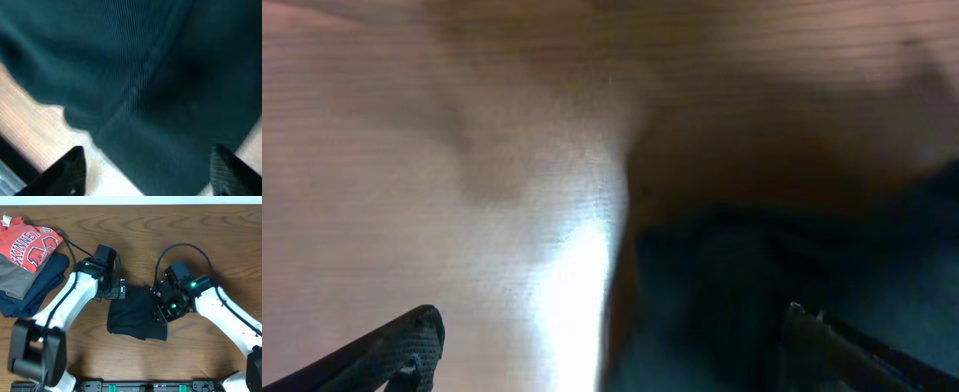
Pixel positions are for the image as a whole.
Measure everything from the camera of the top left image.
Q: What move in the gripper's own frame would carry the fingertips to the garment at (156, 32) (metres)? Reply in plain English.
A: 0.006 m right, 0.030 m up and 0.087 m forward.
